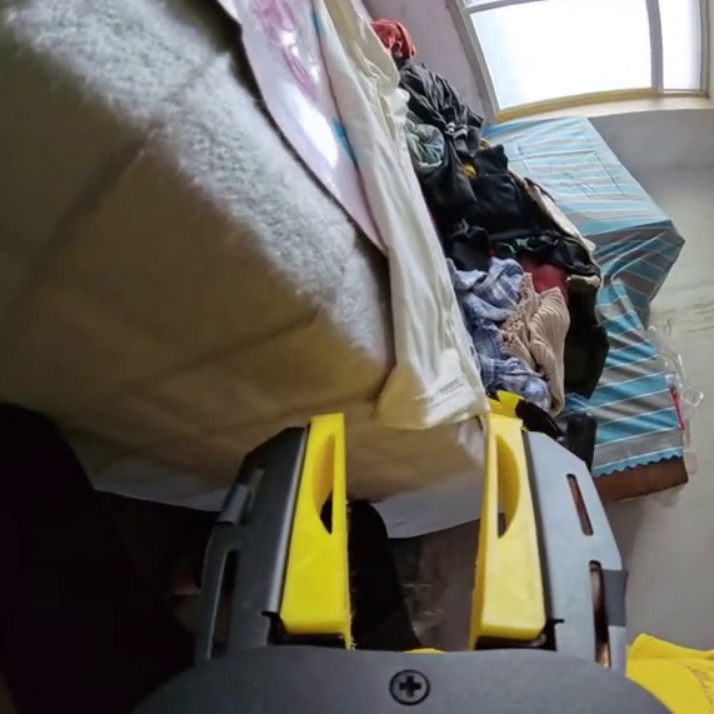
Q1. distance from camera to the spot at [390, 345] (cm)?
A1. Approx. 26.7 cm

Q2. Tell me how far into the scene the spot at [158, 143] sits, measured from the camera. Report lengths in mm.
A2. Approx. 114 mm

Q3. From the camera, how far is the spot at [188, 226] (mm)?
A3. Approx. 143 mm

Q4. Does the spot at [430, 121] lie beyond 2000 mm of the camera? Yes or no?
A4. No

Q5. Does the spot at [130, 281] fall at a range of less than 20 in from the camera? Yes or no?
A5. Yes

